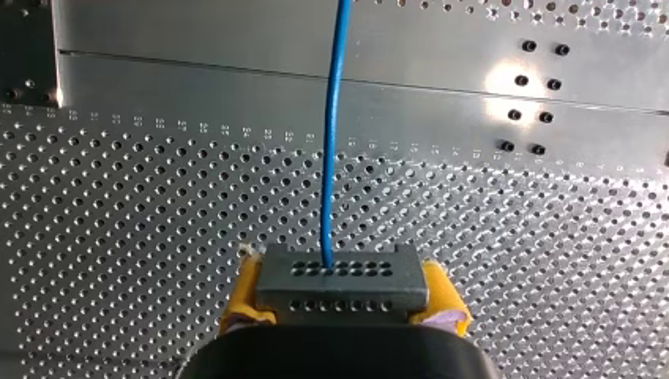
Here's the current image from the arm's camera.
How far away does the spot at pixel (499, 352) sit from the point where this was shot, in centimeters?
Answer:
About 52.2 centimetres
How far is the spot at pixel (385, 193) from me, looking through this camera, in centimeters?
Answer:
About 46.8 centimetres
What's the depth of the spot at pixel (583, 340) in this frame, in centimeters?
Answer:
About 51.8 centimetres
Can you estimate how far the spot at pixel (608, 243) is from the spot at pixel (499, 352), in centimeters?
Answer:
About 16.1 centimetres
the camera and the spot at pixel (117, 109) less than 100 centimetres apart? True or false?
Answer:
True
Find the distance between the spot at pixel (608, 243) and the camera. Give it in centimeters.
Answer:
About 48.4 centimetres
